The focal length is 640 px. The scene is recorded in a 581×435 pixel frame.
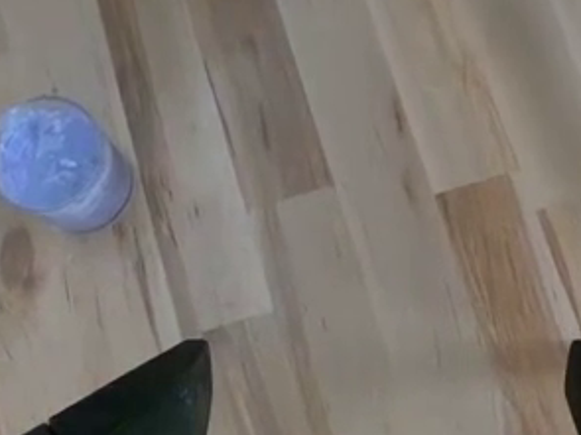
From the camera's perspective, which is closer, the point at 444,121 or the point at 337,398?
the point at 337,398

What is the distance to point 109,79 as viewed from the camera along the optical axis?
0.331 metres

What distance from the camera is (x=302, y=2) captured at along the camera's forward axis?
0.335m

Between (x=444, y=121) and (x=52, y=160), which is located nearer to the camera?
(x=52, y=160)

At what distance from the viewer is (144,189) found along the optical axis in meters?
0.315

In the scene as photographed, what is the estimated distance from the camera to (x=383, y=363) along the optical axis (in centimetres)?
28.5

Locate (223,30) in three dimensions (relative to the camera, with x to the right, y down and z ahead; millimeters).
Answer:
(-33, -95, 334)

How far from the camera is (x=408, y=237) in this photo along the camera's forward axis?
0.299 meters

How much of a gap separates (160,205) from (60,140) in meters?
0.053

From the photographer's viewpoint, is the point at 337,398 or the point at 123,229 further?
the point at 123,229

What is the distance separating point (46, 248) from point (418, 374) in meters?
0.184

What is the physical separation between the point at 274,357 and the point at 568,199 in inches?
6.23

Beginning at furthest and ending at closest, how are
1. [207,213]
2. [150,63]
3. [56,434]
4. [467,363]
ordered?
[150,63] → [207,213] → [467,363] → [56,434]

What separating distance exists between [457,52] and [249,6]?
109 mm

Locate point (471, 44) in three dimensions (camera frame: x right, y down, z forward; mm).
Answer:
(92, -88, 322)

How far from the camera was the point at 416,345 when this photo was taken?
0.285 m

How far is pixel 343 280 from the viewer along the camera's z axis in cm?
29.6

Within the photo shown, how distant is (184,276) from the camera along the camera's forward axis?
0.302 m

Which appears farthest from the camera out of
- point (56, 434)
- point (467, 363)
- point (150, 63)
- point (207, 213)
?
point (150, 63)

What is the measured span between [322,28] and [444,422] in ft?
0.663

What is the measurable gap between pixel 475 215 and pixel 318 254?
77 mm

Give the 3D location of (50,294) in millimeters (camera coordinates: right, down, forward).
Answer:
(-111, 36, 305)

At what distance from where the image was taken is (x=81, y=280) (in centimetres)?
30.5
